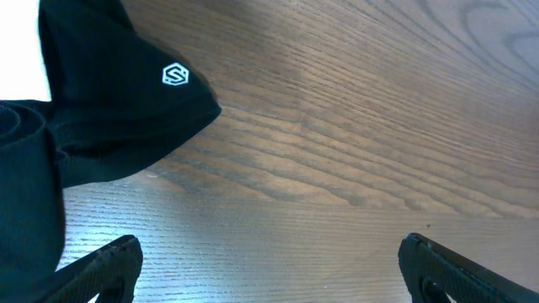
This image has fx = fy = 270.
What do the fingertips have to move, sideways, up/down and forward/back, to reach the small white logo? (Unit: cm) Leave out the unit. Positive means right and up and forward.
[-6.7, 3.9, 12.4]
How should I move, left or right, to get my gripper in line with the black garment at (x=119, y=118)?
left
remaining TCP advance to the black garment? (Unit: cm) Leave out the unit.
9.4
